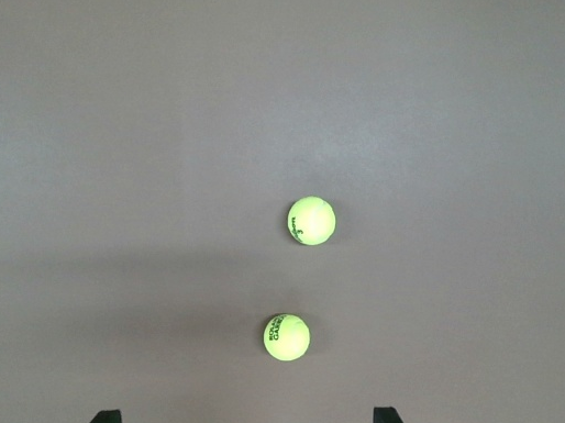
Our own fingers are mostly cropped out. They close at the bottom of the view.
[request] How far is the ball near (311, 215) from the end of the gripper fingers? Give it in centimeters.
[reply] About 43.4 cm
